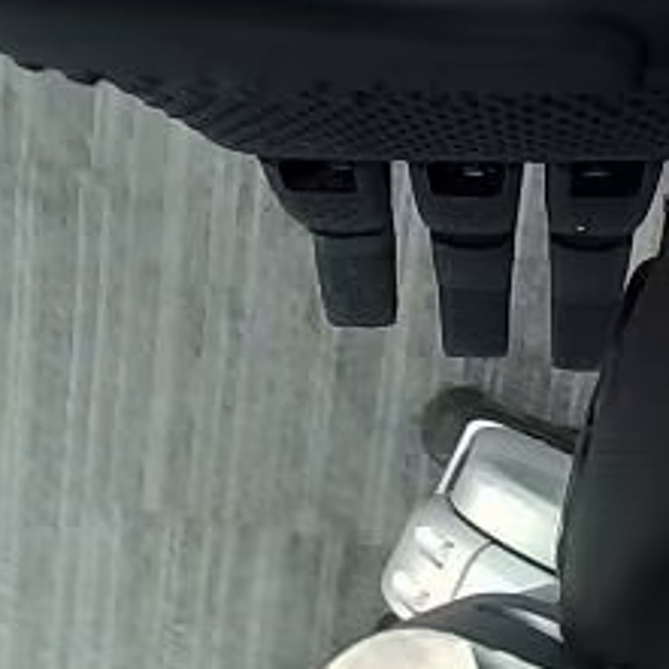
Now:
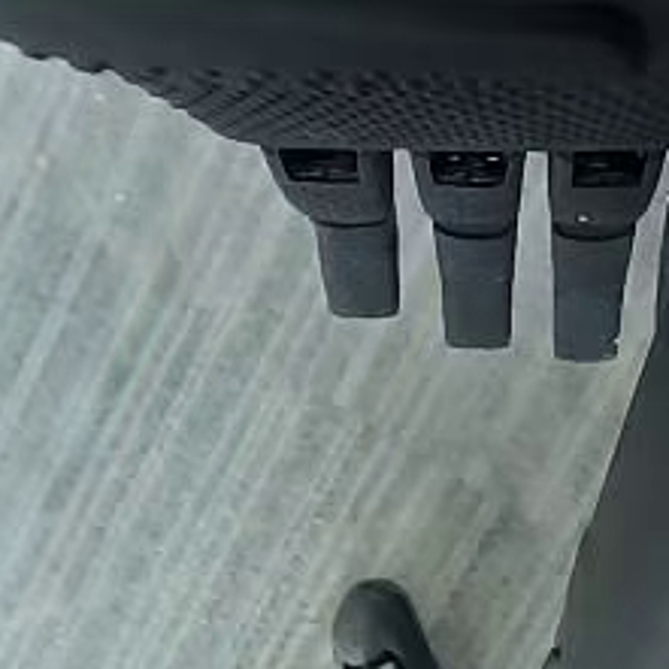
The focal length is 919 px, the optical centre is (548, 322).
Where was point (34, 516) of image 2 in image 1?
out of view
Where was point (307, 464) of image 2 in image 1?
[148, 581]
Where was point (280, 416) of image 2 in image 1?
[103, 546]
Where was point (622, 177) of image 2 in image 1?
on the gripper
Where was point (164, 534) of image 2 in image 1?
out of view
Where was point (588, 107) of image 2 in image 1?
on the gripper
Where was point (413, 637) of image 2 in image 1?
out of view
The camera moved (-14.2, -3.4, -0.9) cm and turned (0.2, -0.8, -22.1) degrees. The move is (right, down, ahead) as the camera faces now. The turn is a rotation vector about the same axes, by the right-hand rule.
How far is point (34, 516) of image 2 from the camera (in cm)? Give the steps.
Same point in image 1: out of view, so can't triangulate
Estimated depth ≈ 66.1 cm
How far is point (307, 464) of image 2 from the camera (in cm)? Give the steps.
Same point in image 1: (148, 581)
Lens distortion: small
Corrected for the turn = (148, 581) rotated by (-0.2, 0.8, 22.1) degrees = (95, 417)
Parallax in x = 95 - 307 = -212 px
Pixels from centre = 95 - 548 = -453 px
Depth = (focal length · move right - pixels from centre · move ahead) / parallax = (919 · (-14.2) - (-453) · (-0.9)) / (-212) = (-13049.8 - 407.7) / (-212) = -13457.5 / (-212) = 63.5 cm
